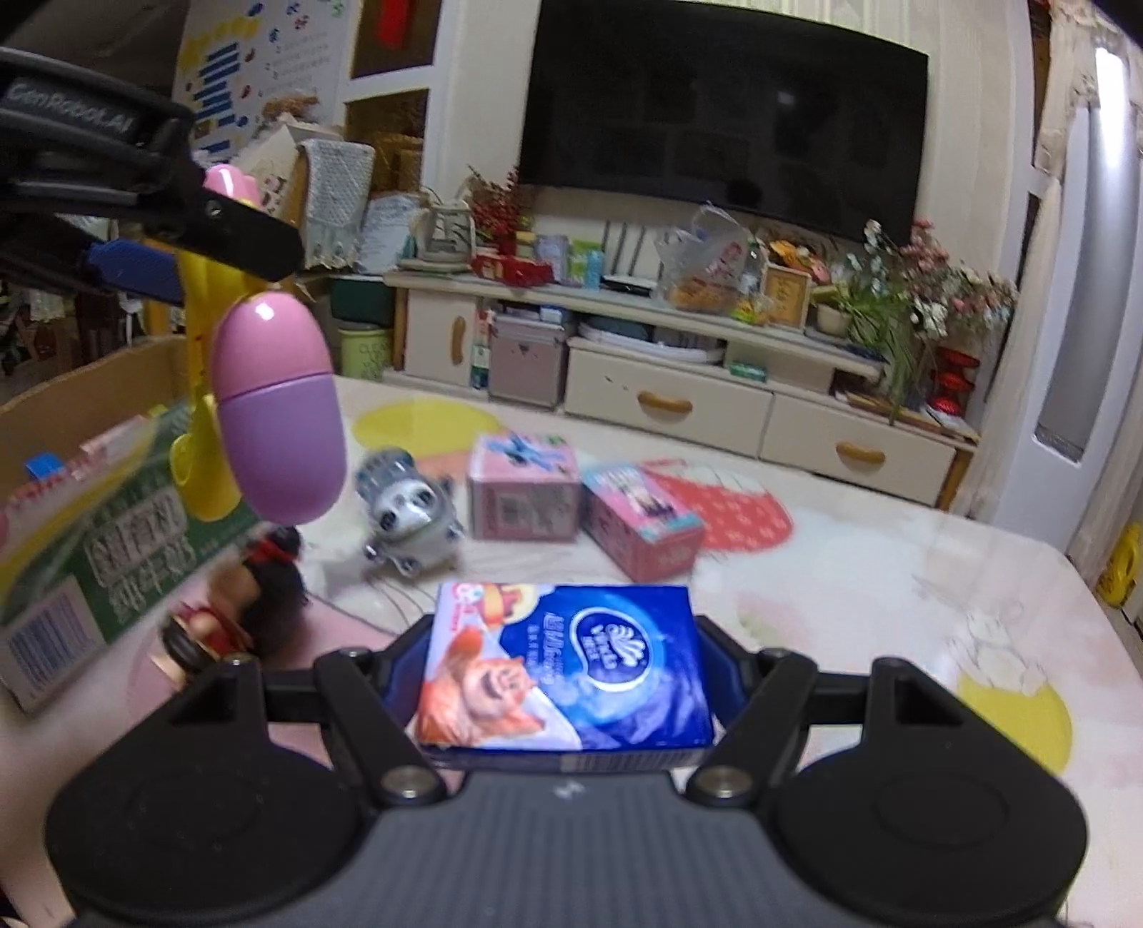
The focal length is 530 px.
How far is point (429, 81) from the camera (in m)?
1.301
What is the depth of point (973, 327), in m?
1.080
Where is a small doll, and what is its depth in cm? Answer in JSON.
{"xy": [251, 593], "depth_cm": 19.9}
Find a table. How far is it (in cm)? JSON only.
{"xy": [894, 572], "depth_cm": 34.1}
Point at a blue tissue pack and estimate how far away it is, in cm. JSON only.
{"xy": [572, 664], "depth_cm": 10.8}
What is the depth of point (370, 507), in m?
0.286
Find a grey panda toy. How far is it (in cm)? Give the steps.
Location: (411, 515)
Endpoints: (366, 517), (455, 506)
Size in pixels = sqrt((455 - 366)^2 + (517 - 506)^2) = 90 px
Physical size: about 5.1 cm
Distance from the camera = focal length * physical size / size in pixels = 530 * 5.1 / 90 = 30.0 cm
